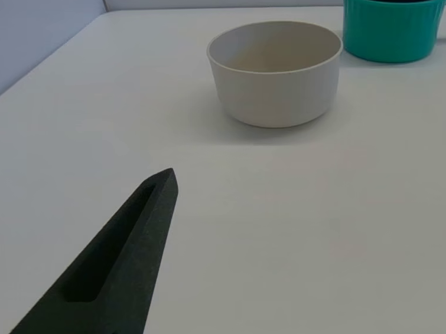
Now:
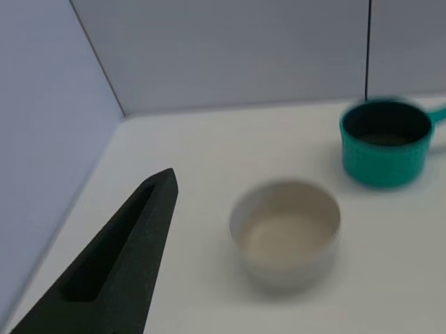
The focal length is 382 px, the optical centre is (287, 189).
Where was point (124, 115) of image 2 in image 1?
[107, 11]
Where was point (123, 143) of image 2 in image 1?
[102, 27]
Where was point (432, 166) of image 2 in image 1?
[443, 50]
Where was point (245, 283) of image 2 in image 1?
[221, 127]
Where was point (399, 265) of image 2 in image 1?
[404, 119]
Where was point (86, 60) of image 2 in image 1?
out of view
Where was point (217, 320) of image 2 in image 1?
[182, 155]
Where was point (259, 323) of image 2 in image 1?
[233, 158]
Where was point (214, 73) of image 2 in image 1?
out of view
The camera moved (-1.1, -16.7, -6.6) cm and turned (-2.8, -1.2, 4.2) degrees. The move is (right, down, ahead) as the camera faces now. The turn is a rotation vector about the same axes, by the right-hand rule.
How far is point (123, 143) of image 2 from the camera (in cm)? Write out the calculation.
Same point in image 1: (102, 27)
Lens distortion: small
Without the rotation = (102, 27) rotated by (2.8, 1.2, -4.2) degrees = (96, 20)
Shift in y = 20 - 143 = -123 px
Pixels from centre = 20 - 189 = -169 px
Depth = (focal length × move down - pixels from centre × move ahead) / shift = (382 × (-16.7) - (-169) × (-6.6)) / (-123) = (-6379.4 - 1115.4) / (-123) = -7494.8 / (-123) = 60.9 cm
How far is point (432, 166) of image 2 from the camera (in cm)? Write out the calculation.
Same point in image 1: (443, 50)
Lens distortion: small
Without the rotation = (443, 50) rotated by (2.8, 1.2, -4.2) degrees = (444, 15)
Shift in y = 15 - 166 = -151 px
Pixels from centre = 15 - 189 = -174 px
Depth = (focal length × move down - pixels from centre × move ahead) / shift = (382 × (-16.7) - (-174) × (-6.6)) / (-151) = (-6379.4 - 1148.4) / (-151) = -7527.8 / (-151) = 49.9 cm
